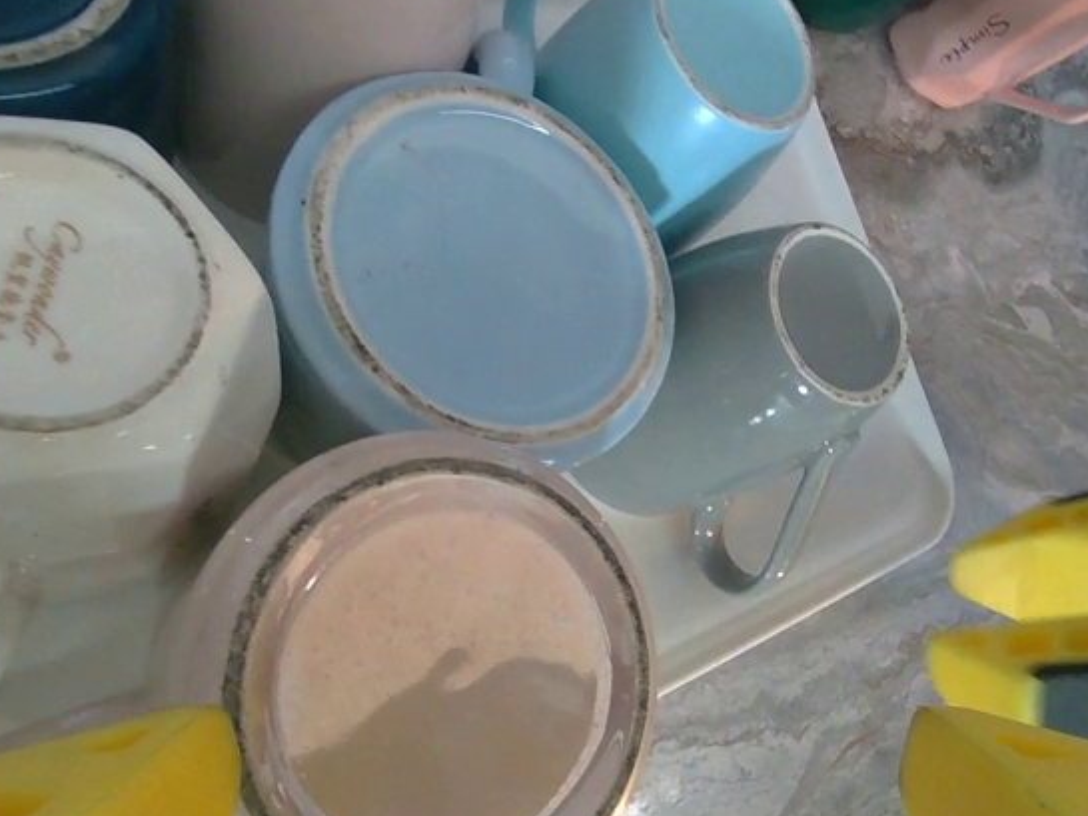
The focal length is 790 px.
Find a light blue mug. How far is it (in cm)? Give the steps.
Pixel: (470, 258)
Opposite edges: (270, 243), (669, 288)
Span in the image = √((669 - 270)² + (288 - 243)²) = 402 px
Actual span ≈ 9.8 cm
Distance from the camera = focal length · actual span / span in the image = 790 · 9.8 / 402 = 19.3 cm
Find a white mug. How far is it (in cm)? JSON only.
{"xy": [60, 298], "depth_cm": 11.7}
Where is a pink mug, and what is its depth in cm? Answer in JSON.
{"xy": [434, 677], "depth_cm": 12.5}
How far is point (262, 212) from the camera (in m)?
0.239
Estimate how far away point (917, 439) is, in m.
0.361
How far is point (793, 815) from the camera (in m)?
0.296
